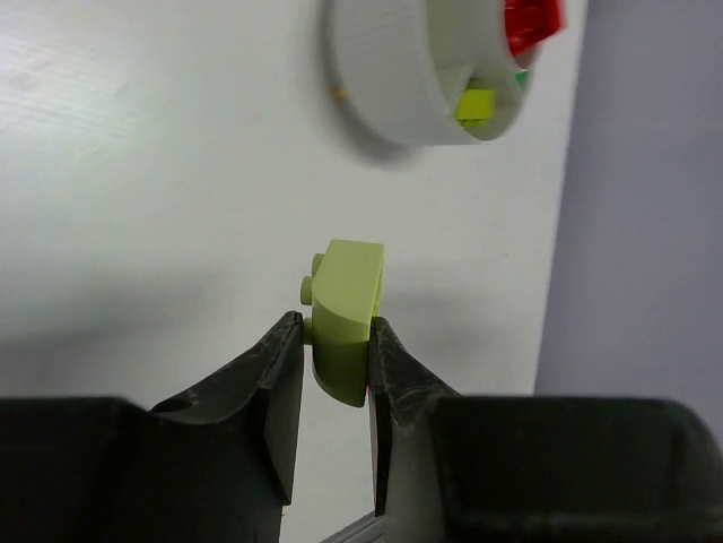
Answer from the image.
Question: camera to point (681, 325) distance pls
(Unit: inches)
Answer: 24.0 inches

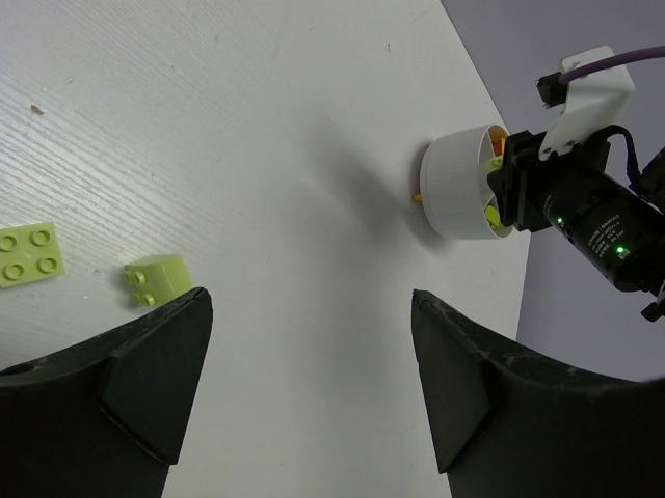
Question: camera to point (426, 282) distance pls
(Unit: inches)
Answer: 22.5 inches

